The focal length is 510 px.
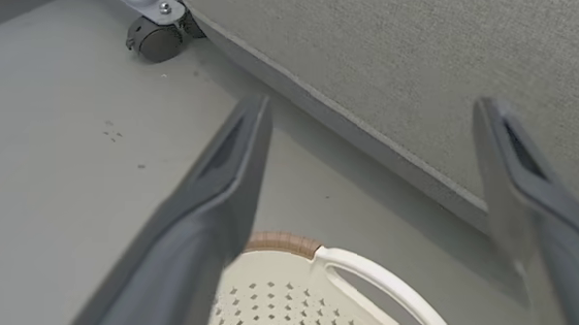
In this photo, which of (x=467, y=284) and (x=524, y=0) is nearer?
(x=524, y=0)

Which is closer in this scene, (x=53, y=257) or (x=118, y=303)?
(x=118, y=303)

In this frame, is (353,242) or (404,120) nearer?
(404,120)

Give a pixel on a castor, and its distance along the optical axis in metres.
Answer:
(151, 36), 0.621 metres

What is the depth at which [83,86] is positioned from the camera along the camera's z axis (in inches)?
24.47

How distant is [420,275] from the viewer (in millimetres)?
495

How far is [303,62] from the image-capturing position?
451 mm

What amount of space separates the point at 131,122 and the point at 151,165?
2.66 inches

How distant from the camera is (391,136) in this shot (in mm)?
431

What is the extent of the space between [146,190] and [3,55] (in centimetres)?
28.0

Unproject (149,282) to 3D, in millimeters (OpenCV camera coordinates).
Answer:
(-17, 15, 70)

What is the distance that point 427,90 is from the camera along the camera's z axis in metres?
0.37

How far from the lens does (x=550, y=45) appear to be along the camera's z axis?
0.28 m

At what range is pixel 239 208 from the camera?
8.6 cm

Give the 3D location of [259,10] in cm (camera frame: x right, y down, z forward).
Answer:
(-2.7, -13.8, 45.3)

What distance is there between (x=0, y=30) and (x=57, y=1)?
0.08 metres

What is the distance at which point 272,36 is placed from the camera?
46.0 centimetres

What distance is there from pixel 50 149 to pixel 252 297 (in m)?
0.32
